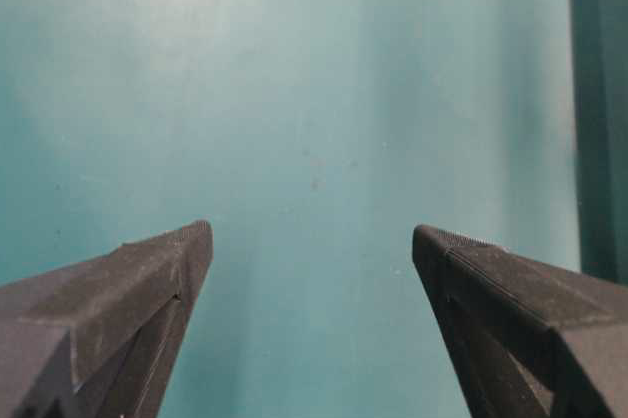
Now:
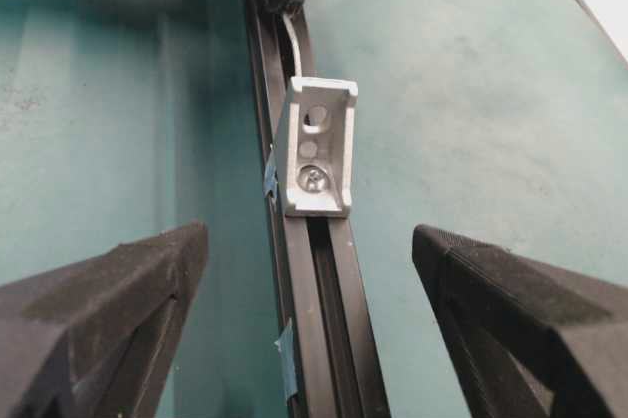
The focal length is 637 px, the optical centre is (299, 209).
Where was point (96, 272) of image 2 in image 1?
on the gripper
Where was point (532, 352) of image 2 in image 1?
on the gripper
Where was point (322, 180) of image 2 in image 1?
out of view
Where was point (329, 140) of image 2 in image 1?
out of view
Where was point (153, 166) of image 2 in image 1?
[552, 35]
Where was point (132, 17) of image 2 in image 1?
out of view
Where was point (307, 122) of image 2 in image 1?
out of view
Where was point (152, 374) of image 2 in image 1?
on the gripper
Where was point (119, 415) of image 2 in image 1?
on the gripper
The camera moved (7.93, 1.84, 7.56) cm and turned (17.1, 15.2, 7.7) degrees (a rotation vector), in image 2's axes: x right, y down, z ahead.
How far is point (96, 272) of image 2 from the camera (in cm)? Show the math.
Match in image 1: it moves with the camera, so can't triangulate
Estimated depth ≈ 12.1 cm
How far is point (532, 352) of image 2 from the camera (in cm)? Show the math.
Match in image 1: it moves with the camera, so can't triangulate
Estimated depth ≈ 9.6 cm
